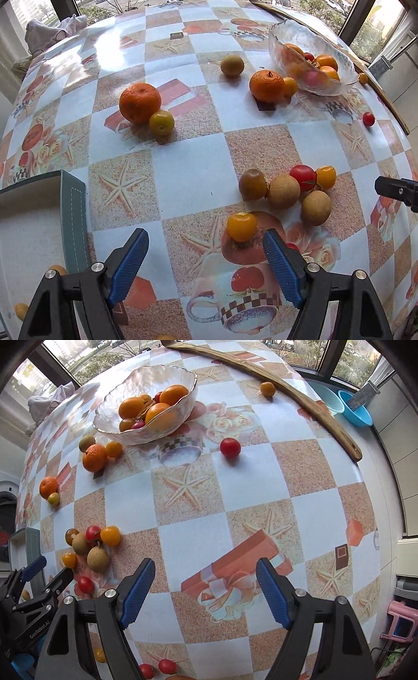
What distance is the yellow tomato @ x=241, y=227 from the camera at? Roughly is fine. around 12 cm
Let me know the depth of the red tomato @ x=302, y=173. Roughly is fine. around 13 cm
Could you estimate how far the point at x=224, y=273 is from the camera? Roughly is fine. around 12 cm
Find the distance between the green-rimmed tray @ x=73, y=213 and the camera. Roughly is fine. around 11 cm
